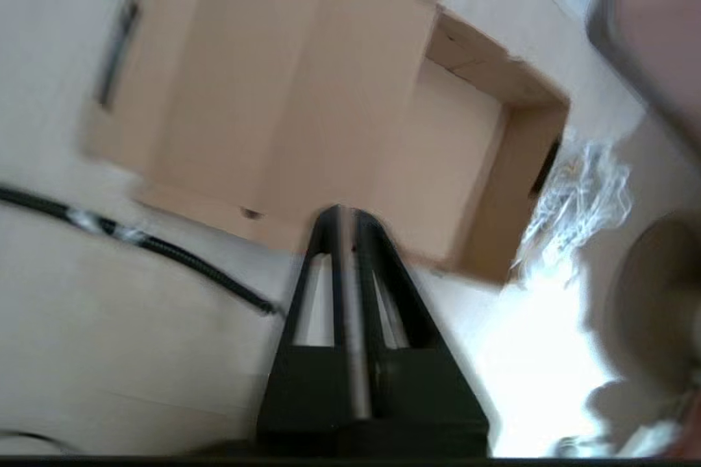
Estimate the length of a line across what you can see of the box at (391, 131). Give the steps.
Physical span ≈ 69.7 cm
Endpoints: (115, 87), (553, 157)
Span in pixels = √((553 - 115)² + (157 - 87)²) = 444 px
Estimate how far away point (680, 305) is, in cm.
116.2
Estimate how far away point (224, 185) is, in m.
0.62
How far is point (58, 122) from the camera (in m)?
0.56
